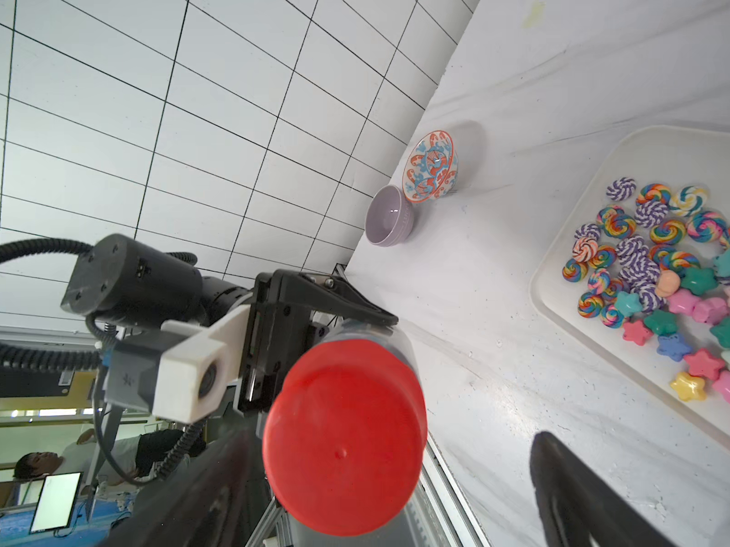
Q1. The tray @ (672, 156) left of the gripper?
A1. no

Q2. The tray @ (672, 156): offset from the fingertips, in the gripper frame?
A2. right 28.8 cm / up 4.9 cm / forward 26.8 cm

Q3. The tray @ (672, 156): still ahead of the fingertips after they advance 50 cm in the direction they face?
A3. no

